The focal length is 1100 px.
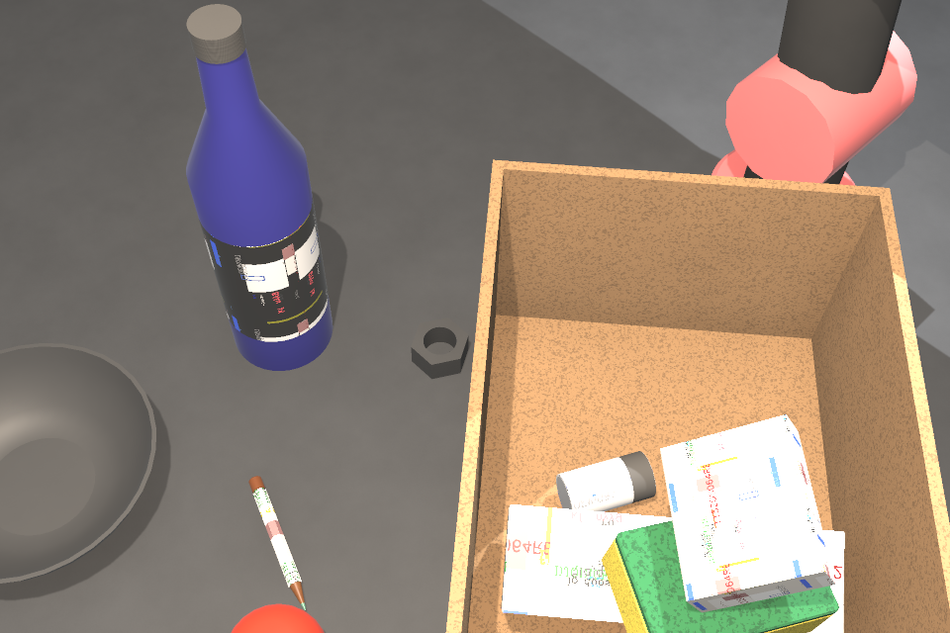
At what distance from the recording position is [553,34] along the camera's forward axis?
3.457 feet

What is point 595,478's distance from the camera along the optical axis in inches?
29.30

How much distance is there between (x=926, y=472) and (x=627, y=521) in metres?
0.174

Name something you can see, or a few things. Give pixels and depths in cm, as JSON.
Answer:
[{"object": "battery", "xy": [608, 484], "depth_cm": 74.3}, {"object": "pencil", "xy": [277, 538], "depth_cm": 74.5}]

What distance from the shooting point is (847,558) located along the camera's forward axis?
2.376 ft

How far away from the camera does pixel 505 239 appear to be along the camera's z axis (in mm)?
784

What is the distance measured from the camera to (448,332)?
0.835m

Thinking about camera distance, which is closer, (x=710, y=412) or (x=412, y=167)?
(x=710, y=412)

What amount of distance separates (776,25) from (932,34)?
0.492 feet

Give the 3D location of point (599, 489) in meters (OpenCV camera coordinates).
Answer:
(0.084, 0.116, 0.742)

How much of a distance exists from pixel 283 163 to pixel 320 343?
0.190 meters

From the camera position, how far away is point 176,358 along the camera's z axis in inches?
32.94

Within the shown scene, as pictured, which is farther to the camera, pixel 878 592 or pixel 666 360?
pixel 666 360

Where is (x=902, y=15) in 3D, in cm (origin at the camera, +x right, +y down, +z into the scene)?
(41.8, -29.5, 107.7)

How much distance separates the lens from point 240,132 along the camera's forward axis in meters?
0.653

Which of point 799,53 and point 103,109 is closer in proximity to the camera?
point 799,53

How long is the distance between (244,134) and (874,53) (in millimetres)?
421

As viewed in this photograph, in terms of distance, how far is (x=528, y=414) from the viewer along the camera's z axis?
2.656ft
